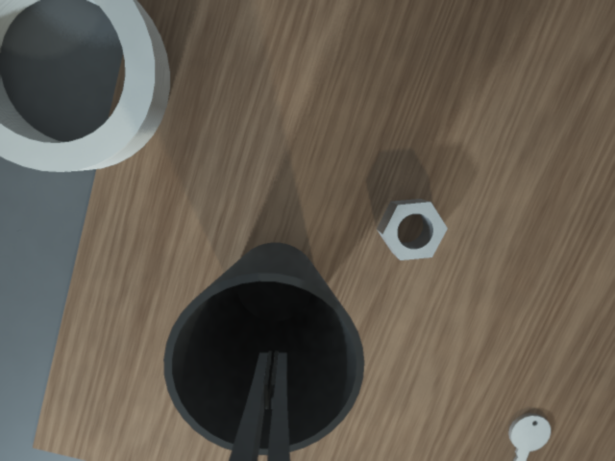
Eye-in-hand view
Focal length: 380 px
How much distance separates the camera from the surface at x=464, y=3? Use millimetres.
211

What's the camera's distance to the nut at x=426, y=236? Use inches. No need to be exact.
9

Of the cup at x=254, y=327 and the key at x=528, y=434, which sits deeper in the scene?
key

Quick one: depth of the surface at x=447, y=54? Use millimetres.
215

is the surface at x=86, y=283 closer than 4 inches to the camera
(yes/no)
no

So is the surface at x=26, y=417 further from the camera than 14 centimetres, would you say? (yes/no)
yes

